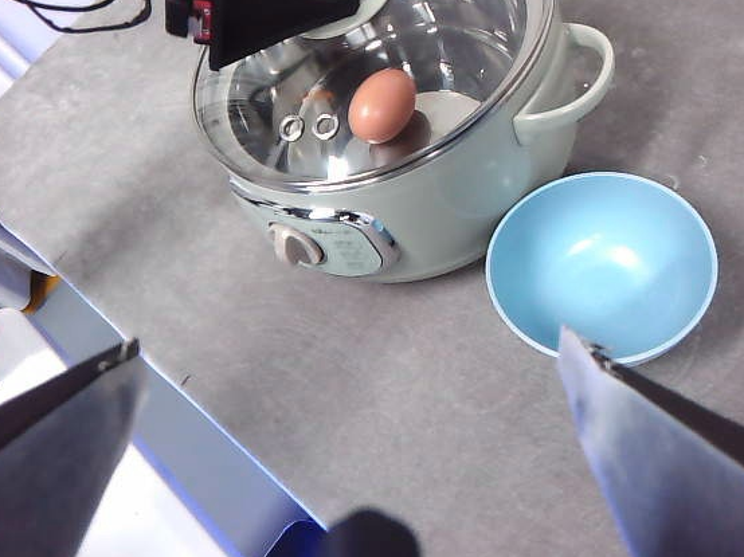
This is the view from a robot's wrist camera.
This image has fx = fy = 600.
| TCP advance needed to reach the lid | 35 cm |
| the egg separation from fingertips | 31 cm |
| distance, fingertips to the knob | 25 cm |
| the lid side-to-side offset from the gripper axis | 8 cm to the right |
